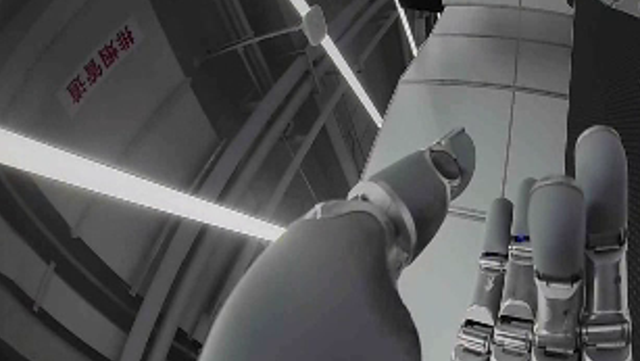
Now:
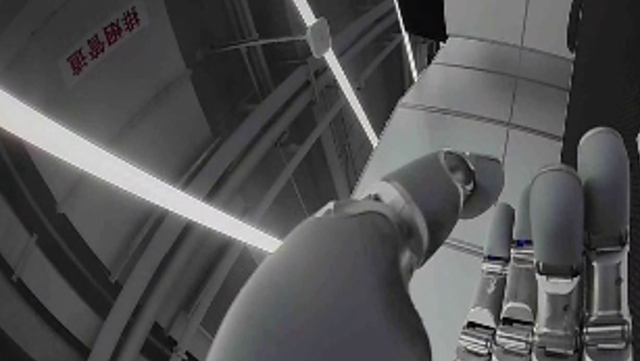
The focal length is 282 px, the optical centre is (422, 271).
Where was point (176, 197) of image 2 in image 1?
[188, 203]
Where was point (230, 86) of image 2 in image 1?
[230, 87]
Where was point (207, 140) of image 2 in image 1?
[213, 144]
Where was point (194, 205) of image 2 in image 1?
[207, 208]
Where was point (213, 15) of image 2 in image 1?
[206, 21]
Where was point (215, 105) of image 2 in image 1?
[218, 108]
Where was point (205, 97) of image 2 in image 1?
[207, 102]
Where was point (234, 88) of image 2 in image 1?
[235, 89]
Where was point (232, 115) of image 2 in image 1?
[235, 116]
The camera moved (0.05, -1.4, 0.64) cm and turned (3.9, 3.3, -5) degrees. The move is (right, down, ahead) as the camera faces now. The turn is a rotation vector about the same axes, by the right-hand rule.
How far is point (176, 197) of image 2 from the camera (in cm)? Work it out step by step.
Same point in image 1: (188, 203)
Lens distortion: too large to triangulate
Depth ≈ 114.4 cm
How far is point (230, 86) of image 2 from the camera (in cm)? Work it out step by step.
Same point in image 1: (230, 87)
Lens distortion: too large to triangulate
Depth ≈ 204.8 cm
